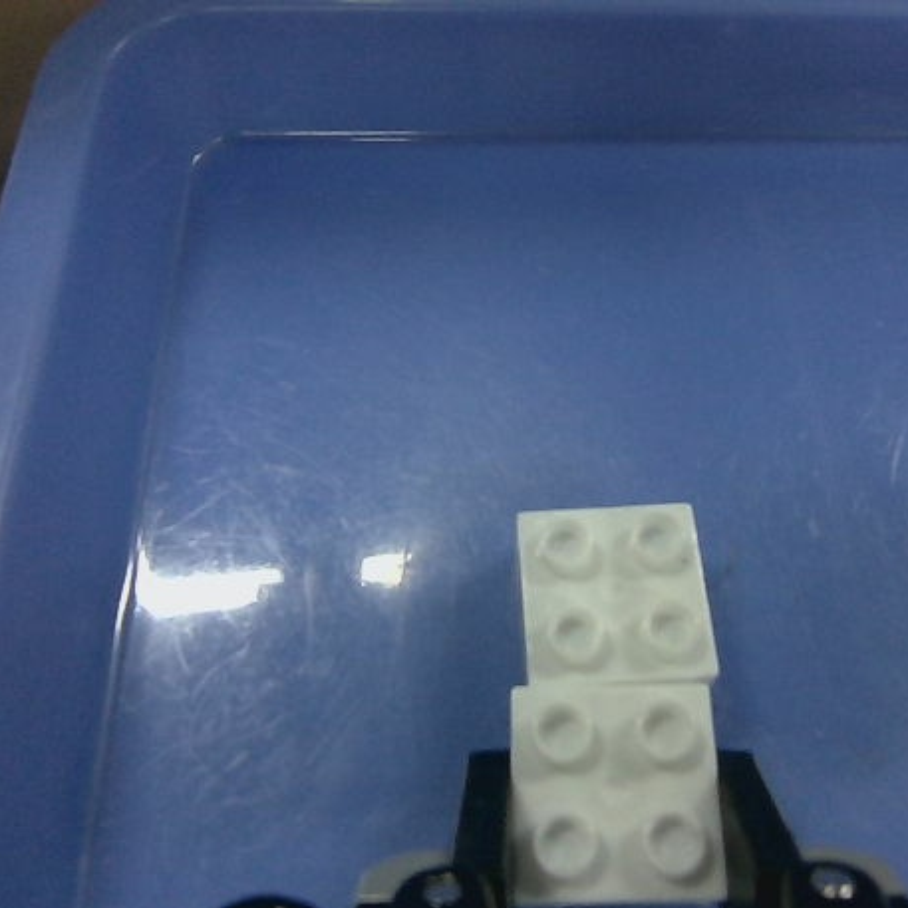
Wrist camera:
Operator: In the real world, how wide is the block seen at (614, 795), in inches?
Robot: About 1.2 in, judging by the image.
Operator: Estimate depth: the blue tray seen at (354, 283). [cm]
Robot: The blue tray seen at (354, 283) sits about 21.2 cm away.
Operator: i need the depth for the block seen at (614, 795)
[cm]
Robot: Looks like 14.1 cm.
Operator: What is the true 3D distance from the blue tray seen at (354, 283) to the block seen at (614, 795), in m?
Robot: Around 0.128 m.
